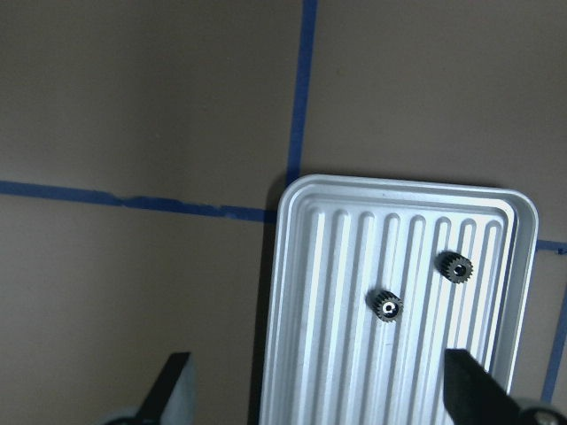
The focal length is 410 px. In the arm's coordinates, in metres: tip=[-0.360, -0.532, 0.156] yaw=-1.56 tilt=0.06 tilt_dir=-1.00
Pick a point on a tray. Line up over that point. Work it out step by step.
Tray: at (399, 186)
Spot straight below the gripper: (290, 269)
Gap right in the picture ≈ 0.083 m
Gap up in the picture ≈ 0.064 m
Picture right, in the arm's axes = (cos(yaw), sin(yaw)) = (cos(-1.56), sin(-1.56)) = (0.011, -1.000)
Picture up, in the arm's axes = (-sin(yaw), cos(yaw)) = (1.000, 0.011)
Move = gap right * picture right + gap up * picture up = 0.083 * (0.011, -1.000) + 0.064 * (1.000, 0.011) = (0.065, -0.082) m
Goal = tip + move = (-0.360, -0.532) + (0.065, -0.082) = (-0.295, -0.614) m
Length of the move = sqrt(0.065^2 + (-0.082)^2) = 0.105 m
Lined up already (within 0.02 m)? 0.105 >= 0.02, so no
